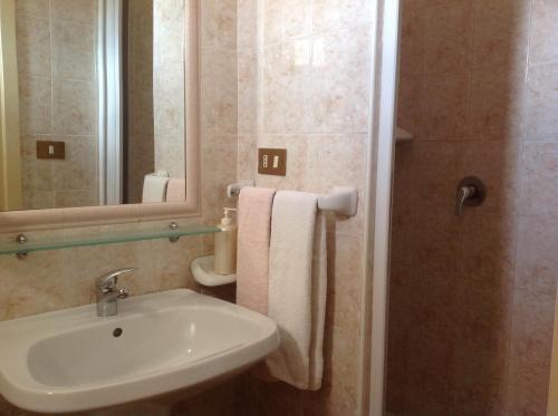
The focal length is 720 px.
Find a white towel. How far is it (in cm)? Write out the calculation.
Pixel: (298, 289)
Edges: (296, 193), (300, 387)
Apparent size = √((300 − 296)² + (387 − 193)²) = 194 px
Actual size ≈ 43.6 cm
Depth = focal length × actual size ÷ apparent size = 720 × 43.6 ÷ 194 = 161.8 cm
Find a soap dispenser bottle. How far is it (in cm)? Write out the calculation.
Pixel: (225, 244)
Edges: (224, 273), (228, 208)
Apparent size = √((228 − 224)² + (273 − 208)²) = 65 px
Actual size ≈ 16.0 cm
Depth = focal length × actual size ÷ apparent size = 720 × 16.0 ÷ 65 = 177.2 cm
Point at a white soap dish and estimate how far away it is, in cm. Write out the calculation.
Pixel: (209, 272)
Edges: (191, 263), (233, 282)
Apparent size = √((233 − 191)² + (282 − 263)²) = 46 px
Actual size ≈ 11.3 cm
Depth = focal length × actual size ÷ apparent size = 720 × 11.3 ÷ 46 = 176.9 cm
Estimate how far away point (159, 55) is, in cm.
169.4
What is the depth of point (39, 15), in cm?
152.2
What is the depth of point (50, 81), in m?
1.537
